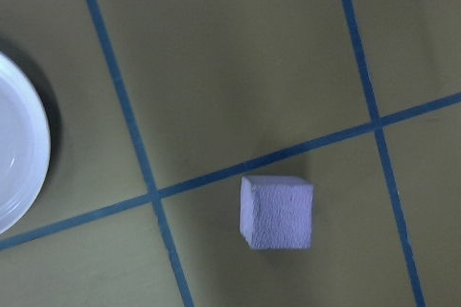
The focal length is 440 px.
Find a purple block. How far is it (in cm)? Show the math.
Position in the image: (276, 201)
Edge pixels: (241, 211), (311, 213)
Size in the image = sqrt((311 - 241)^2 + (213 - 211)^2) = 70 px
Physical size ≈ 6.8 cm
Distance = focal length * physical size / size in the image = 440 * 6.8 / 70 = 42.7 cm
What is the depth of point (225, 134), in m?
0.449
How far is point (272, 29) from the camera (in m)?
0.440
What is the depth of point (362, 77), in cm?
45.1
